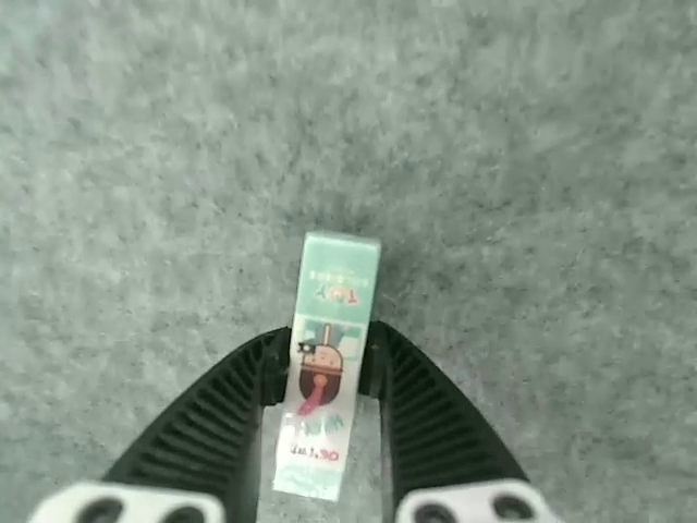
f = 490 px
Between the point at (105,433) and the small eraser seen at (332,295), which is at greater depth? the point at (105,433)
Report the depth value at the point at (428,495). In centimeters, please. 7.7 centimeters
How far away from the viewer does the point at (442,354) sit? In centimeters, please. 14.5 centimeters
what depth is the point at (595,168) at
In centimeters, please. 12.8 centimeters
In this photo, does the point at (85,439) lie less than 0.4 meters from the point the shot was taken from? yes
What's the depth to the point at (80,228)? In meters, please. 0.141 meters
